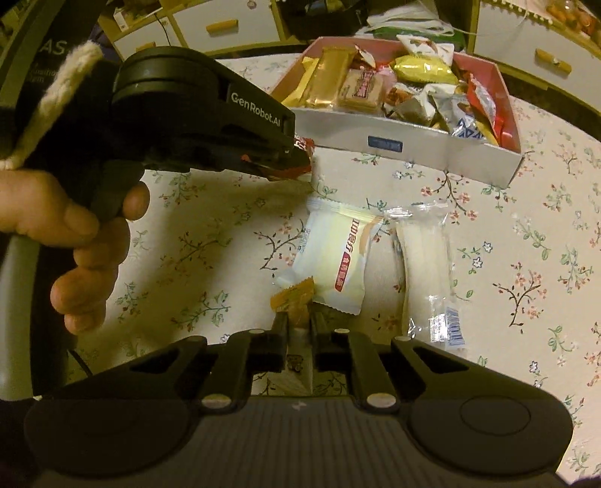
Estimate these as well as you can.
[request] Work out how far the floral tablecloth near (526, 263) is from the camera's viewpoint.
[reply] 17.0 cm
[request] How far away does pixel (336, 236) sit from the point where this was shot?
[reply] 20.1 cm
[request] I want to know how far pixel (115, 320) is from the camera.
[reply] 21.8 cm
[request] Quick one: depth of pixel (484, 153)?
[reply] 18.1 cm
[request] Is the cream pillow pack near (336, 259) nearer to the camera than pixel (211, 83), or the other way round?
[reply] pixel (211, 83)
